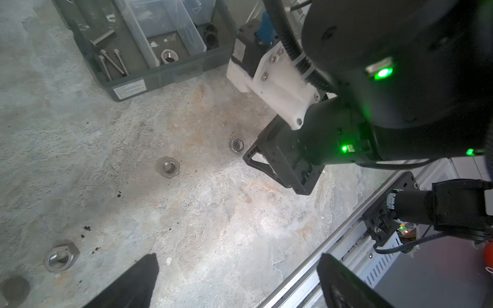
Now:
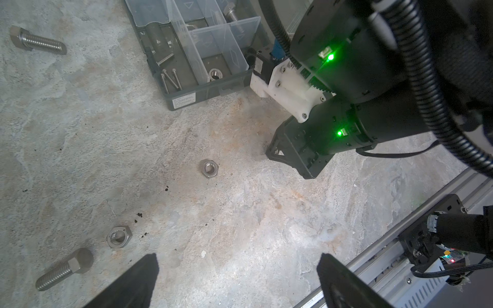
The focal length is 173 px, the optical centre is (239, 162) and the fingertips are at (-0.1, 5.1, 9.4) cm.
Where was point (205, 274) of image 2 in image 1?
[172, 282]
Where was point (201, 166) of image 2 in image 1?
[160, 166]
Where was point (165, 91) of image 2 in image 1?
[107, 78]
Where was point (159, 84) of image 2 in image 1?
[94, 69]
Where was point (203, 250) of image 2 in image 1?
[168, 256]
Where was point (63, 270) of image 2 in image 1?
out of view
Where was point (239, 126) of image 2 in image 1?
[202, 117]
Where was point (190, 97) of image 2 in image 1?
[138, 85]
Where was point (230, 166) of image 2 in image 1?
[194, 162]
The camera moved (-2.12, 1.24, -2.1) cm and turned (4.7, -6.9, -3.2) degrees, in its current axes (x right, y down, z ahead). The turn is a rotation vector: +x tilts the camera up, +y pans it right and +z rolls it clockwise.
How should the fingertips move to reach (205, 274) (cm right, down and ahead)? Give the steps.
Match in image 1: (172, 282)
Lens distortion: small
With the camera's turn undone = (172, 282) rotated by (-4.7, 6.9, 3.2) degrees = (185, 295)
Disparity in y = 295 − 274 = 21 px
Pixels from centre = 295 − 162 = 133 px
Depth = (focal length × move down − pixels from centre × move ahead) / disparity = (173 × 1.24 − 133 × (-2.1)) / 21 = (214.52 − (-279.3)) / 21 = 493.82 / 21 = 23.5 cm
Right of the camera ≈ -4.6 cm
Down from the camera ≈ 14.2 cm
From the fingertips = (right, down, depth) − fingertips = (-4.6, 14.2, 23.5) − (-0.1, 5.1, 9.4) = (-4.5, 9.1, 14.1) cm
Would the fingertips close on that exact spot? no
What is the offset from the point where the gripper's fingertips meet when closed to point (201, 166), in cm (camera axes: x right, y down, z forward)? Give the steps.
Match in image 1: (160, 166)
Lens distortion: small
With the camera's turn undone = (160, 166) rotated by (-4.7, 6.9, 3.2) degrees = (183, 176)
Disparity in x = 183 − 201 = -18 px
Pixels from centre = 183 − 239 = -56 px
Depth = (focal length × move right − pixels from centre × move ahead) / disparity = (173 × (-2.12) − (-56) × (-2.1)) / (-18) = (-366.76 − 117.6) / (-18) = -484.36 / (-18) = 26.9 cm
Right of the camera = (x − centre x) × depth / focal length = (201 − 239) × 26.9 / 173 = -5.9 cm
Down from the camera = (y − centre y) × depth / focal length = (166 − 162) × 26.9 / 173 = 0.6 cm
From the fingertips = (right, down, depth) − fingertips = (-5.9, 0.6, 26.9) − (-0.1, 5.1, 9.4) = (-5.8, -4.5, 17.5) cm
Would the fingertips close on that exact spot? no
